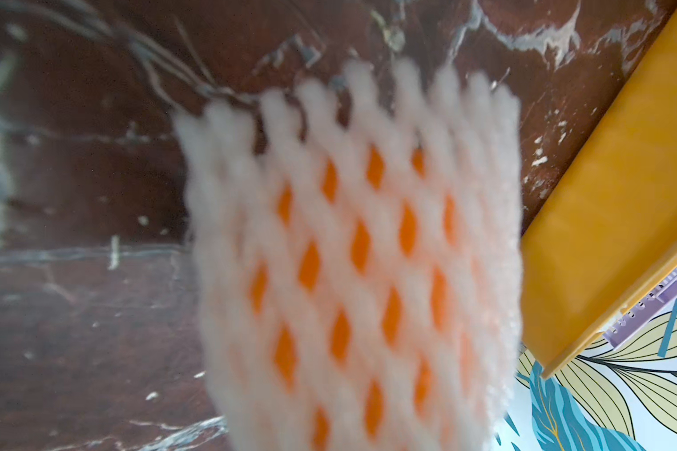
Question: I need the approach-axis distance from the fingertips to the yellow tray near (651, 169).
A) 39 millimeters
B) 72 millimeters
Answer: B)

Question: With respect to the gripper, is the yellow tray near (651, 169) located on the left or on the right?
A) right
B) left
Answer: A)

